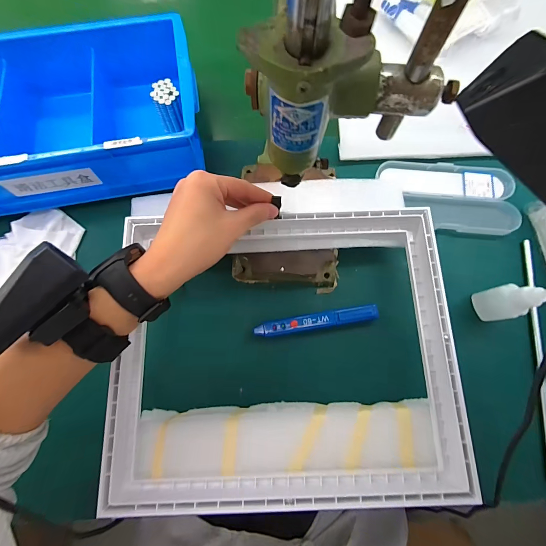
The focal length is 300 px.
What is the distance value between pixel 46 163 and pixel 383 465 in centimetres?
45.3

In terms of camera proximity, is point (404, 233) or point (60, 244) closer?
point (404, 233)

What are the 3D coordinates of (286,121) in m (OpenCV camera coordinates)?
(0.009, -0.094, 0.185)

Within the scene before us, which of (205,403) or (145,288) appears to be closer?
(145,288)

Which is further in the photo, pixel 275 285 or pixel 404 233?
pixel 275 285

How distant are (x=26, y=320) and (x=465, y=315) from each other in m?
0.44

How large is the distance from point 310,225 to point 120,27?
0.35m

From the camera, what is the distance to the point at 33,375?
0.708 feet

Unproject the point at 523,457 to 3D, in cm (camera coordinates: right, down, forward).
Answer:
(27.7, 20.4, 32.9)

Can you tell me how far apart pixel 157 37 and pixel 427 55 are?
1.230 feet

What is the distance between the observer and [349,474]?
276mm

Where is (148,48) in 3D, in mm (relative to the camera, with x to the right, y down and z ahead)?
(-167, -300, 398)

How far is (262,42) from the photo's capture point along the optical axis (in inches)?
6.06

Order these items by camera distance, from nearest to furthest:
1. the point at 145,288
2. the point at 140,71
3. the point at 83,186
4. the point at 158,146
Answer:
the point at 145,288
the point at 158,146
the point at 83,186
the point at 140,71

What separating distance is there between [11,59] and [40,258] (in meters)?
0.37

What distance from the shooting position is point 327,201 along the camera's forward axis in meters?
0.35

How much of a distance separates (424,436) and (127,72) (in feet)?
1.88

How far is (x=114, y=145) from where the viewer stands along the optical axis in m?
0.31

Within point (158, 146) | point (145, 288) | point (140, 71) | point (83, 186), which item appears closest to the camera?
point (145, 288)

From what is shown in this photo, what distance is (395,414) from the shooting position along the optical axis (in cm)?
29.8

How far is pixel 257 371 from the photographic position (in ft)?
1.13

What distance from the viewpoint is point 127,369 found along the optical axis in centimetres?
29.5

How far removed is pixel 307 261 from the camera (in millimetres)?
340
